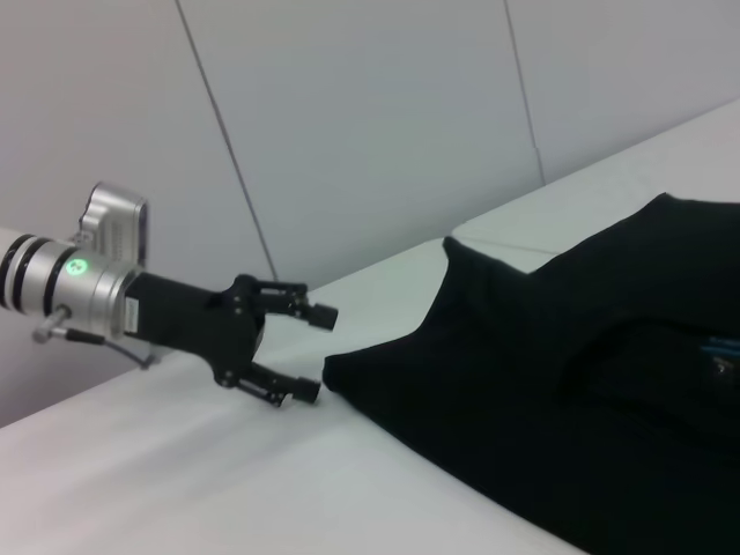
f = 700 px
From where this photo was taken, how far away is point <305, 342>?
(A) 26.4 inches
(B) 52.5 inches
(A)
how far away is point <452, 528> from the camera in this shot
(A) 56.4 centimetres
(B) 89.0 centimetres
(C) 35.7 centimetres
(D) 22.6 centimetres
(C)
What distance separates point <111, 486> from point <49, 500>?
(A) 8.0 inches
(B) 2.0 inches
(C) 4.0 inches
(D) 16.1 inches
(B)
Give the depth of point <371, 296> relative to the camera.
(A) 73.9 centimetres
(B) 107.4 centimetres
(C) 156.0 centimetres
(A)
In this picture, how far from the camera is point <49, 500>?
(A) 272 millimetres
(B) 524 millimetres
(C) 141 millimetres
(B)
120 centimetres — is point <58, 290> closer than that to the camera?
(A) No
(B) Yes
(B)
